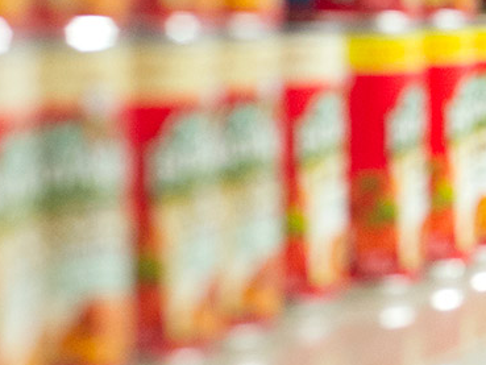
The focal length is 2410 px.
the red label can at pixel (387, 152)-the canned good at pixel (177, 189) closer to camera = canned good
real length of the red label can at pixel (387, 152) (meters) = 0.097
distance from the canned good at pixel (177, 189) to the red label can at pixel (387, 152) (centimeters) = 14.7
